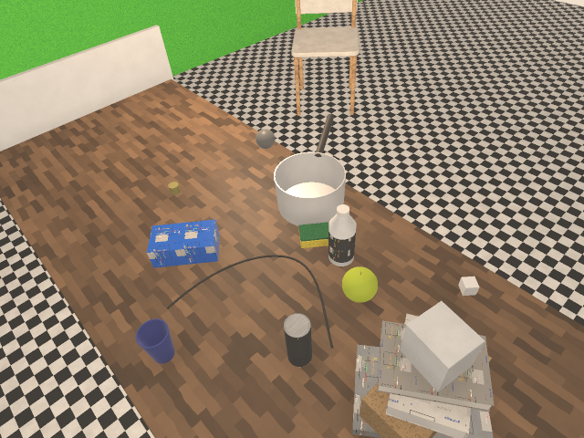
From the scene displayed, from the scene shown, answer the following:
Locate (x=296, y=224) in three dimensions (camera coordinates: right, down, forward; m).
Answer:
(0.012, 0.017, 1.183)

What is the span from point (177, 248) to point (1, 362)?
4.299ft

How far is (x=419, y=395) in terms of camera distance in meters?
0.69

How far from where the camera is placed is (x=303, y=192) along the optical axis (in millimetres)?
1276

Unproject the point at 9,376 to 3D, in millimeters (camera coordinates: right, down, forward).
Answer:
(-1175, 655, 1742)

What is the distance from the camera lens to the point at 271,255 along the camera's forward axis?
3.623 ft

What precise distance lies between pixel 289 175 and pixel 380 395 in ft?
2.32

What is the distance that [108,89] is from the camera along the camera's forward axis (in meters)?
1.69

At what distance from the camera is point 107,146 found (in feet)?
4.97

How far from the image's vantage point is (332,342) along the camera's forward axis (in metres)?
0.93

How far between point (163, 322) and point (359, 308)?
17.38 inches

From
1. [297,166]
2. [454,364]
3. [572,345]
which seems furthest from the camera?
[297,166]

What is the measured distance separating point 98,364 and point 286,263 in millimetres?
1153

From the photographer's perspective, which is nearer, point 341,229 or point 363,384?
point 363,384

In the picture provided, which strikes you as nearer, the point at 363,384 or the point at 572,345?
the point at 363,384

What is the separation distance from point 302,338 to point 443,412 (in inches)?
10.71

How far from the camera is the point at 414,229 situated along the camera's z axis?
1148mm

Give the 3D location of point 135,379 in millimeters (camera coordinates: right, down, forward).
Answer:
(-334, 342, 893)

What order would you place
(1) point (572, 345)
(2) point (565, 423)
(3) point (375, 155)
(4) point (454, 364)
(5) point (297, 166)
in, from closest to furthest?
(4) point (454, 364)
(2) point (565, 423)
(1) point (572, 345)
(5) point (297, 166)
(3) point (375, 155)

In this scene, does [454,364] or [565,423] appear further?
[565,423]

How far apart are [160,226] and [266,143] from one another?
1.571ft

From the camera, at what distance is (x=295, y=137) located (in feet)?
9.30

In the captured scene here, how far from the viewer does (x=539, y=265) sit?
1978mm
